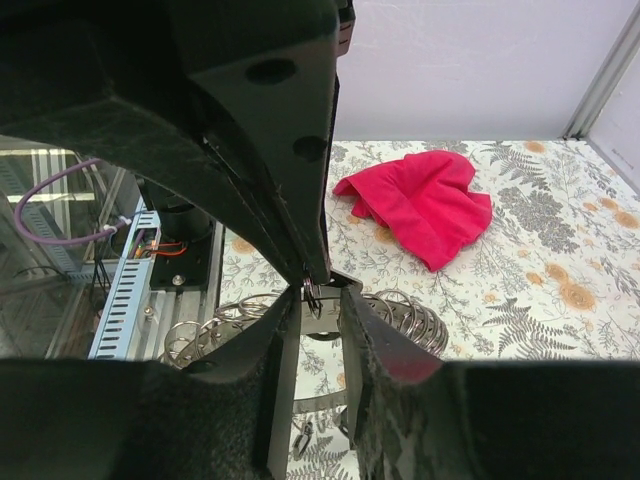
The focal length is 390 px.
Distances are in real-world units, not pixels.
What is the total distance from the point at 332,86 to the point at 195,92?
0.03 meters

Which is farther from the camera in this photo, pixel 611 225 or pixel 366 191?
pixel 611 225

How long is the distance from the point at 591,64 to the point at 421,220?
0.52 meters

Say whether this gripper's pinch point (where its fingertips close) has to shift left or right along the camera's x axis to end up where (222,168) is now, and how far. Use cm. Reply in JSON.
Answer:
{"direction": "left", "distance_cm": 2.3}

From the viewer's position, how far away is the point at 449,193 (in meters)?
0.57

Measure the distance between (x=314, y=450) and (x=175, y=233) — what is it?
31.2 centimetres

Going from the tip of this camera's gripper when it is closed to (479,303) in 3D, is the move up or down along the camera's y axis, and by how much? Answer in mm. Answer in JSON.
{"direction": "down", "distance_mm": 57}

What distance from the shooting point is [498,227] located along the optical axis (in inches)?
23.53

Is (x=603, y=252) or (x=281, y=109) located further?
(x=603, y=252)

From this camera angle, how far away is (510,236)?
58.5cm

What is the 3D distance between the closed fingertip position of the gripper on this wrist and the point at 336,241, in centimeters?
41.0

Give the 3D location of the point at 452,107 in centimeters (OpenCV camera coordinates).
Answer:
(25.9, -27.5, 78.1)

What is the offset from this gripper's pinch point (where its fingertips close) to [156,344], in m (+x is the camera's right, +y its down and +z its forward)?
(-0.186, 0.093, 0.286)

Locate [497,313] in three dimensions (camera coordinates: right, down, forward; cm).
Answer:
(21.9, 8.7, 49.0)

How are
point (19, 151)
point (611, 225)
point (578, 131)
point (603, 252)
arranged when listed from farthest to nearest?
1. point (578, 131)
2. point (19, 151)
3. point (611, 225)
4. point (603, 252)

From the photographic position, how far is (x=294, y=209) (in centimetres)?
11.1

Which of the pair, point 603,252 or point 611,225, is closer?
point 603,252

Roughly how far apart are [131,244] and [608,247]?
693mm

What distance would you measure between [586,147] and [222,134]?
2.941 feet

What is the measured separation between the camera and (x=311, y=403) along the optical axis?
0.40 meters

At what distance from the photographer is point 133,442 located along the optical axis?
0.099ft

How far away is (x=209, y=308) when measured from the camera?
1.550 feet

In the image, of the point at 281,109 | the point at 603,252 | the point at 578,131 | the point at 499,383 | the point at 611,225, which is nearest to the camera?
the point at 499,383

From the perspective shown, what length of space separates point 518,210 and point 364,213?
0.26 m

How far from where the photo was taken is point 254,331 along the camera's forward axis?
3.84 inches

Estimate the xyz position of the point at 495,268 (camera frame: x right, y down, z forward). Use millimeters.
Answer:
(239, 33, 541)

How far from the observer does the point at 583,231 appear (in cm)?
60.4
